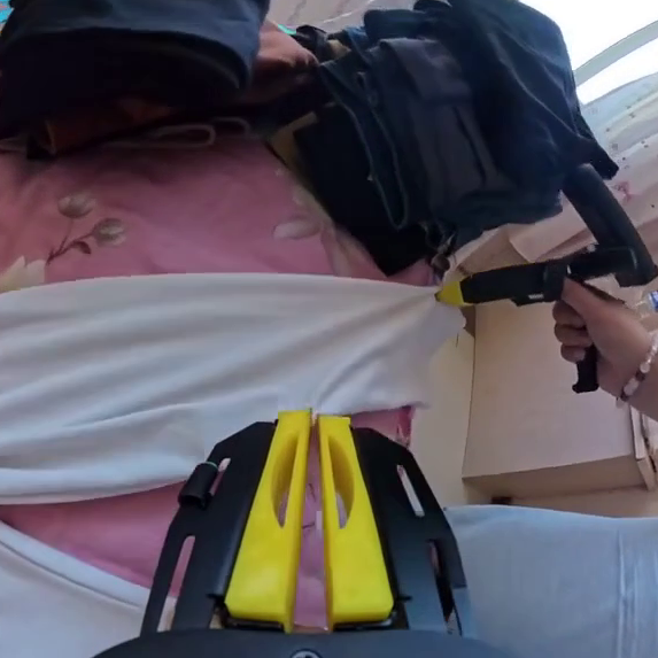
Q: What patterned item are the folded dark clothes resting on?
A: a pink floral bedspread
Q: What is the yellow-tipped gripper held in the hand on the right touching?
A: the edge of a white cloth
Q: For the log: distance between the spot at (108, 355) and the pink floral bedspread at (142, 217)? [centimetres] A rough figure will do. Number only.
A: 13
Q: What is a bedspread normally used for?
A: covering a bed
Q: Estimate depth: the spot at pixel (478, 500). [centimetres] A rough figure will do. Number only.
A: 124
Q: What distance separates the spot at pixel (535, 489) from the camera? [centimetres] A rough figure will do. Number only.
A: 108
